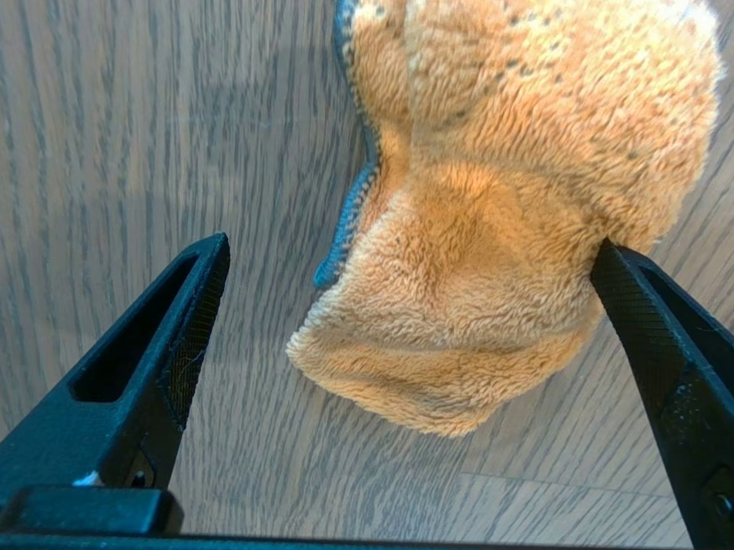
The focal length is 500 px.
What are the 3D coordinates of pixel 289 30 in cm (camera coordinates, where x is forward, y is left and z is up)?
(14.6, 2.3, 7.2)

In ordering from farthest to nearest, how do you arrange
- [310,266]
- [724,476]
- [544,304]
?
[310,266]
[544,304]
[724,476]

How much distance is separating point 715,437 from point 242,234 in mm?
146

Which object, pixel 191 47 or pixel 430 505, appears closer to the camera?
pixel 191 47

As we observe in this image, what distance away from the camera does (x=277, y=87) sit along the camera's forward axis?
15.3 cm

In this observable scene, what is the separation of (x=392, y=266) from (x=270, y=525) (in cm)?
19.5

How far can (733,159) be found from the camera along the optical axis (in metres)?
0.160

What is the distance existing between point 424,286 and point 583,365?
0.364 feet

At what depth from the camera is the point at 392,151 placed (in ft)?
0.391

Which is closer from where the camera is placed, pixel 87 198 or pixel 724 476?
pixel 724 476

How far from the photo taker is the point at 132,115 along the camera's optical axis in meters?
0.158

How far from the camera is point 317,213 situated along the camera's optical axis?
0.565 ft

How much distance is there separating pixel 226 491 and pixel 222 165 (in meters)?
0.162

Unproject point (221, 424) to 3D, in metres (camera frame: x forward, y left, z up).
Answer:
(0.220, 0.064, -0.066)

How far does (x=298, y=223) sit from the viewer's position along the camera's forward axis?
17.4 centimetres

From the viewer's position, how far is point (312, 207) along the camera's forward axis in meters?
0.171

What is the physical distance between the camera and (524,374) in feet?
0.475

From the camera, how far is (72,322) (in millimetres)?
197

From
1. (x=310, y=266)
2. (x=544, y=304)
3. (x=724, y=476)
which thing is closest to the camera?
(x=724, y=476)

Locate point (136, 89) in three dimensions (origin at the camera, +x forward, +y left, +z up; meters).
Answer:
(0.155, 0.071, 0.057)

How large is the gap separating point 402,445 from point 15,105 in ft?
0.638

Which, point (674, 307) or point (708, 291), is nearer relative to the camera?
point (674, 307)

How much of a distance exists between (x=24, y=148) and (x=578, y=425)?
23.8 cm
